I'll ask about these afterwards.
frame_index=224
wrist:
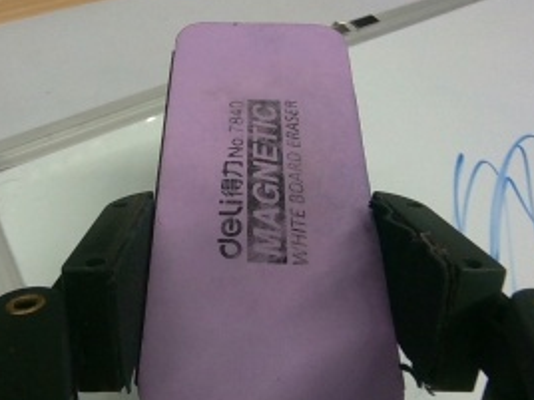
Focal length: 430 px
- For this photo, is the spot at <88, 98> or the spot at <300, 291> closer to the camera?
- Comparing how far the spot at <88, 98> and the spot at <300, 291> are from the camera, the nearer is the spot at <300, 291>.
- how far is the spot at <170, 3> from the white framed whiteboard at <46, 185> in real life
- Measured point to point, the white framed whiteboard at <46, 185> and the spot at <170, 3> are 6.8 inches apart.
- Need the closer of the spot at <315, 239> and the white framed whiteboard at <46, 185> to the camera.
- Between the spot at <315, 239> and the white framed whiteboard at <46, 185>, the lens is nearest to the spot at <315, 239>.
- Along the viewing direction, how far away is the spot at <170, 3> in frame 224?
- The spot at <170, 3> in frame 224 lies at roughly 11.4 inches from the camera.
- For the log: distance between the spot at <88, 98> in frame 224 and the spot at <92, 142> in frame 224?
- Straight-line distance, the spot at <88, 98> in frame 224 to the spot at <92, 142> in frame 224: 1.7 inches.
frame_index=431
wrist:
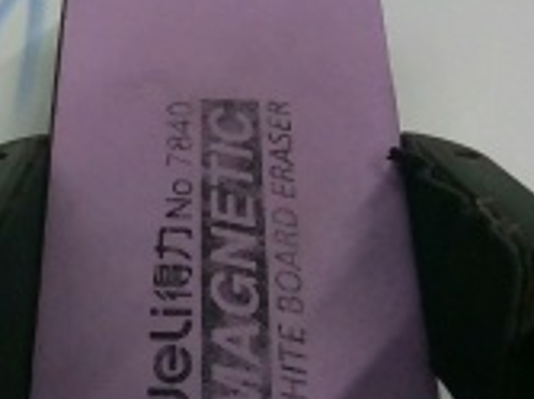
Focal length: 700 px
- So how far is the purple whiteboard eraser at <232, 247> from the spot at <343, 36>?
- Measured point to point, the purple whiteboard eraser at <232, 247> and the spot at <343, 36> are 1.4 inches apart.
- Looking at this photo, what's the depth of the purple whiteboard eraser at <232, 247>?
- The purple whiteboard eraser at <232, 247> appears at a camera distance of 3.3 inches.
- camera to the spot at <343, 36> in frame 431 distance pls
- The spot at <343, 36> in frame 431 sits 3.9 inches from the camera.
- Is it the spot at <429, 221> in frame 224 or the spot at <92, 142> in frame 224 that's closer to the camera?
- Looking at the spot at <429, 221> in frame 224 and the spot at <92, 142> in frame 224, the camera sits closer to the spot at <429, 221> in frame 224.
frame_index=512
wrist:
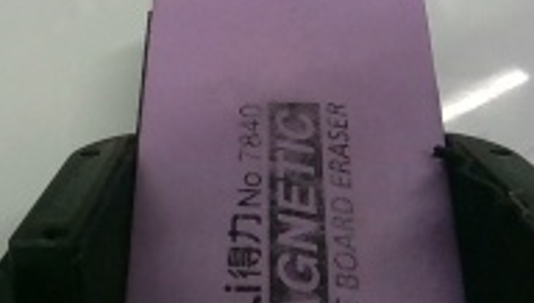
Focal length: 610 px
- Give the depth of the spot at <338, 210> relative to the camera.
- Looking through the camera, the spot at <338, 210> is about 3.4 inches away.
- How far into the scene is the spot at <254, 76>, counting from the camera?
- The z-distance from the camera to the spot at <254, 76> is 3.8 inches.
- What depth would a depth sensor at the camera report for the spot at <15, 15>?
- The spot at <15, 15> has a depth from the camera of 6.0 inches.
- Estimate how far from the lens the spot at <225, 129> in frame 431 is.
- The camera sees the spot at <225, 129> in frame 431 at a depth of 3.6 inches.
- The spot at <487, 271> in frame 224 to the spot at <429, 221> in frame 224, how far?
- Measured in 3D, the distance from the spot at <487, 271> in frame 224 to the spot at <429, 221> in frame 224 is 0.7 inches.
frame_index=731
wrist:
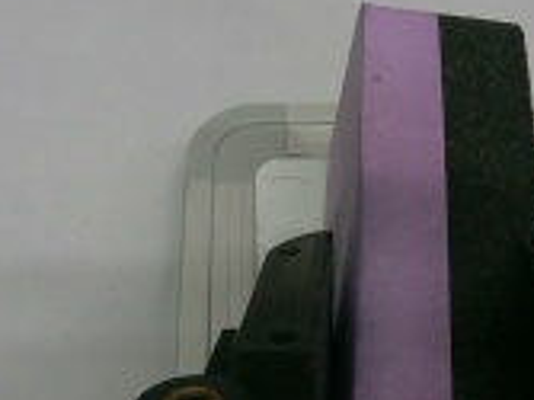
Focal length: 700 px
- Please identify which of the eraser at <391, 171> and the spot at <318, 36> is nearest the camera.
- Checking the eraser at <391, 171> against the spot at <318, 36>, the one with less depth is the eraser at <391, 171>.
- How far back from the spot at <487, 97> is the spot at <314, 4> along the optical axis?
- The depth of the spot at <314, 4> minus the depth of the spot at <487, 97> comes out to 5.3 inches.
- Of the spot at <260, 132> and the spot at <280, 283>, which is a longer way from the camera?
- Seen from the camera, of the spot at <260, 132> and the spot at <280, 283> the further one is the spot at <260, 132>.
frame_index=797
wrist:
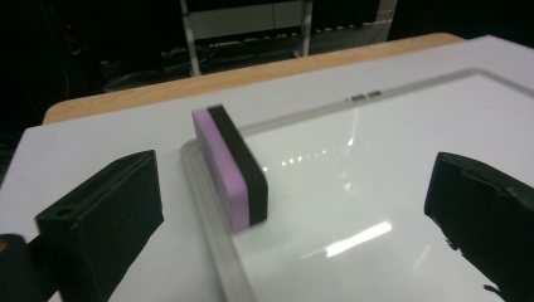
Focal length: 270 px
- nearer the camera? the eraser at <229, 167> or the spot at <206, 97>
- Between the eraser at <229, 167> and the spot at <206, 97>, the one closer to the camera is the eraser at <229, 167>.
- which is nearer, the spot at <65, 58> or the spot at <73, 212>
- Of the spot at <65, 58> and the spot at <73, 212>, the camera is closer to the spot at <73, 212>.
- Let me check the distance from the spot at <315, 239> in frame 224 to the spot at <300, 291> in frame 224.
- The estimated distance from the spot at <300, 291> in frame 224 to the spot at <315, 239> in frame 224 is 0.4 inches.
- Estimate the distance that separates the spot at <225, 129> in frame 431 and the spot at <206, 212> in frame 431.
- The spot at <225, 129> in frame 431 and the spot at <206, 212> in frame 431 are 0.5 inches apart.
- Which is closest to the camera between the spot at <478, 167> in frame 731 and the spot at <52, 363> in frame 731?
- In the depth comparison of the spot at <478, 167> in frame 731 and the spot at <52, 363> in frame 731, the closer one is the spot at <478, 167> in frame 731.
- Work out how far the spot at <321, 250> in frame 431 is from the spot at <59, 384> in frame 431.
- As the crow flies, the spot at <321, 250> in frame 431 to the spot at <59, 384> in frame 431 is 1.4 inches.
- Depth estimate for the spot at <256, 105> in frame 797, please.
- From where the picture was taken, the spot at <256, 105> in frame 797 is about 14.0 inches away.
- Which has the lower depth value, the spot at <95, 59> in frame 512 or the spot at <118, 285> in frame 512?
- Of the spot at <95, 59> in frame 512 and the spot at <118, 285> in frame 512, the shallower in depth is the spot at <118, 285> in frame 512.
